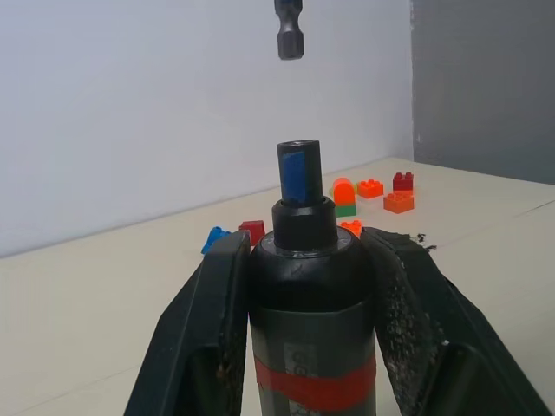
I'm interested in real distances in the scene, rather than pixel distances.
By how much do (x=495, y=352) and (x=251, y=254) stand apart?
0.058 meters

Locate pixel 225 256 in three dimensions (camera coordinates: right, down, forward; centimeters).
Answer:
(-1.2, 1.1, 7.8)

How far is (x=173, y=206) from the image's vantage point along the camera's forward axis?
67.6cm

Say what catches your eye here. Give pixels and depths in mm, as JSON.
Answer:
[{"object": "electric screwdriver", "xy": [303, 287], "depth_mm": 79}]

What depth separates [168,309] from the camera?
2.65 inches

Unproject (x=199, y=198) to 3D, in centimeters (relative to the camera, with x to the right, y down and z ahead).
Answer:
(-15.9, -2.2, 69.4)

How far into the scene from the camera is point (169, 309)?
67mm

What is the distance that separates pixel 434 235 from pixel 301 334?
404 mm

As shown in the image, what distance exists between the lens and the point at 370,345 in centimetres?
8.6

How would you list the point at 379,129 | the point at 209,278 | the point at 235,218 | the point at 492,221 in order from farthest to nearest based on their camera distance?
the point at 379,129, the point at 235,218, the point at 492,221, the point at 209,278

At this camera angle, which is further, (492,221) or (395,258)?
(492,221)

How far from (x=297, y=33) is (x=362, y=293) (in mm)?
63

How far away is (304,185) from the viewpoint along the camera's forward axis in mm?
82

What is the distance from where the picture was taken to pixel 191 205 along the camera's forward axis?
0.689 meters

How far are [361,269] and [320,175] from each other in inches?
0.99

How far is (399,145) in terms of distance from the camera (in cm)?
88.1

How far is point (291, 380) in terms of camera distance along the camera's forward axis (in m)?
0.085

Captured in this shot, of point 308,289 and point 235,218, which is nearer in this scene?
point 308,289
